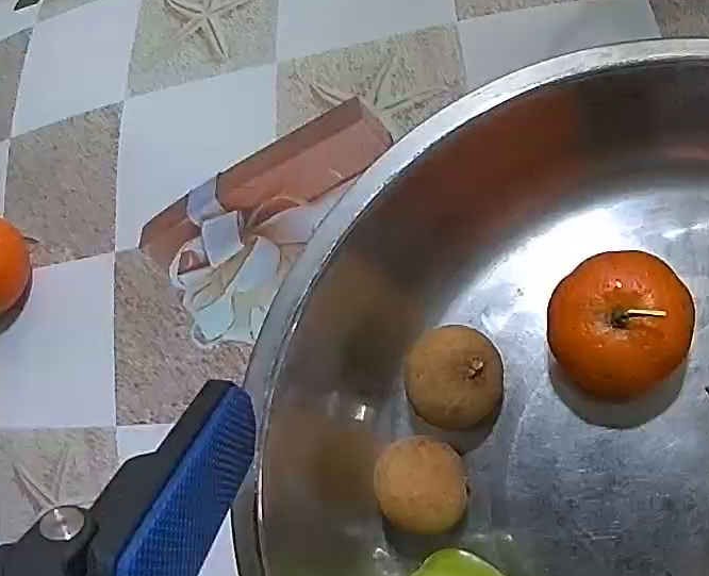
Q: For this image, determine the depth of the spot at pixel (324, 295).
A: 16.9 centimetres.
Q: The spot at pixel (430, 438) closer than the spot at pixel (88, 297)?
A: Yes.
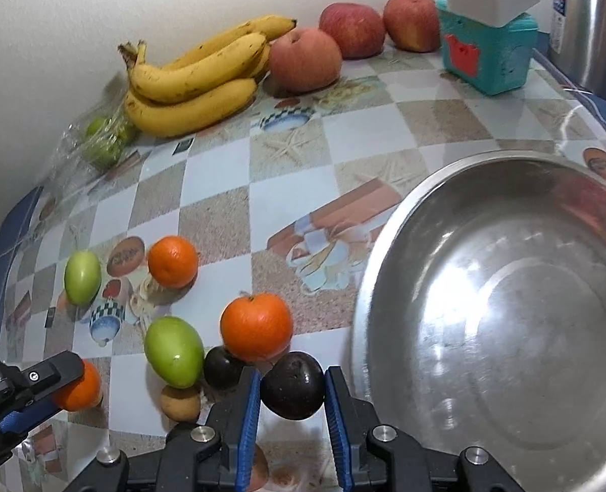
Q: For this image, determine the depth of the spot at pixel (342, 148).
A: 23.6 centimetres.
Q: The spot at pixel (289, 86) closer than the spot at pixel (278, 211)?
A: No.
